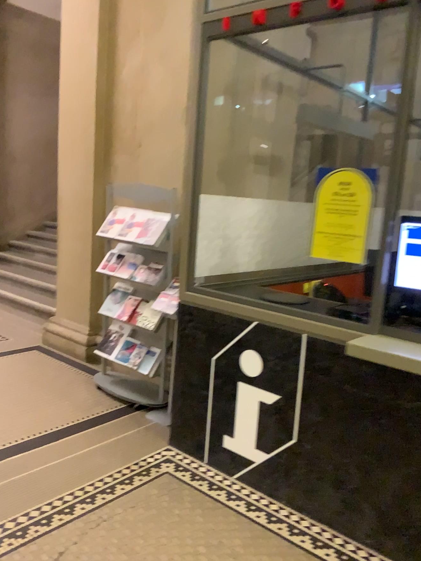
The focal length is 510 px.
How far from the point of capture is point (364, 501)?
7.64ft

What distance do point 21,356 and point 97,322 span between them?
760 millimetres

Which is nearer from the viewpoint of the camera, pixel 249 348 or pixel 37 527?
pixel 37 527

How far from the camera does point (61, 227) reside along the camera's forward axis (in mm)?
4651

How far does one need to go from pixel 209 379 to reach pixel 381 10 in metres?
2.01

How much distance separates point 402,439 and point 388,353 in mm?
442

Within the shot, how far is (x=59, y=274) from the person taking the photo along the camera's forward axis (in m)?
4.78

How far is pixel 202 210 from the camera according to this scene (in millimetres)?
3025

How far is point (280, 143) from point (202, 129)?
1.12 m

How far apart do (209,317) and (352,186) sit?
3.60ft

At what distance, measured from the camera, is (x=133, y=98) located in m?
4.13

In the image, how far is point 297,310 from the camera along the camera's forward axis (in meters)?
2.59

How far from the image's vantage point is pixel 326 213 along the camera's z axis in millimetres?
2359

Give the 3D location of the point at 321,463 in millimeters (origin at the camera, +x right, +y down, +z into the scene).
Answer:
(542, 893, 2470)

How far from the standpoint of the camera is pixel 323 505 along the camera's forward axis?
247 centimetres

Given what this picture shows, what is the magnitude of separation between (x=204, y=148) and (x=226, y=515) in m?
2.47

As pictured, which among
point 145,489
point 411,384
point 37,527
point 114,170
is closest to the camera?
point 411,384

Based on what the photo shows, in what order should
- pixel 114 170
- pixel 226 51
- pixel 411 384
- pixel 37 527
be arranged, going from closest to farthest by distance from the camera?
pixel 411 384, pixel 37 527, pixel 226 51, pixel 114 170

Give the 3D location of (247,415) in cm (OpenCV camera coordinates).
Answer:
(20, 73, 274)

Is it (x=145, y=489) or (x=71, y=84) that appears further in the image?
(x=71, y=84)

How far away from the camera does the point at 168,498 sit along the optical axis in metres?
2.59

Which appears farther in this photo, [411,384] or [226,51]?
[226,51]

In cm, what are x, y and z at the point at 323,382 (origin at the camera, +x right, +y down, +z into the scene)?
(54, 49, 242)
